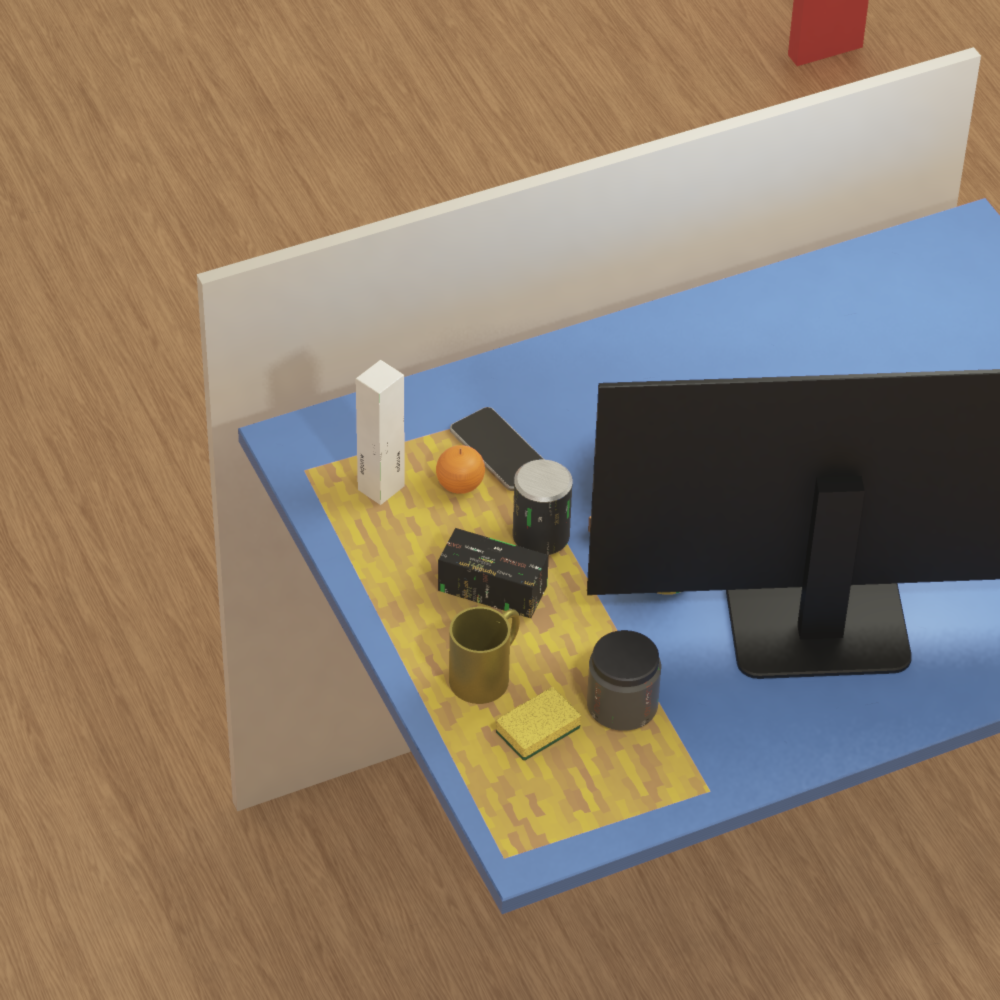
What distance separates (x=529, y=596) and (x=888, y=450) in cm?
50.5

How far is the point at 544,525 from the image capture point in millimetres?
4161

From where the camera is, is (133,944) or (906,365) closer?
(906,365)

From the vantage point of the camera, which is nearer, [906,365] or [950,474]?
[950,474]

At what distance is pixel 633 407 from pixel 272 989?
1.417 meters

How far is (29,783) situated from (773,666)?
4.949 ft

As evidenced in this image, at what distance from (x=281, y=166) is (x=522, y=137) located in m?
0.459

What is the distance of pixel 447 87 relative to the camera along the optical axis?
6.271m

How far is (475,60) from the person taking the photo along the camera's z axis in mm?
6327

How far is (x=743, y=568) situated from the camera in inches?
159.10

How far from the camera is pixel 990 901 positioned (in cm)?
498.7

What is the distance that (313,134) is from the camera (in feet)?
20.244

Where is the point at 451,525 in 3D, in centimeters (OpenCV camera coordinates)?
(-6.3, 3.3, 424.2)

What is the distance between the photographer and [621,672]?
3.950 m

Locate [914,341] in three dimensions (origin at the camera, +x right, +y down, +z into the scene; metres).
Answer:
(0.569, -0.217, 4.491)

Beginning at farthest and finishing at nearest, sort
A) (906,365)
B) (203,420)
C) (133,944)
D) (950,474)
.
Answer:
(203,420)
(133,944)
(906,365)
(950,474)

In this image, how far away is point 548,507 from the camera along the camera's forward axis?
4.137 metres

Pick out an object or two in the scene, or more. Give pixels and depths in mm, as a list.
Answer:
- monitor (799, 505): 3963 mm
- phone (495, 444): 4331 mm
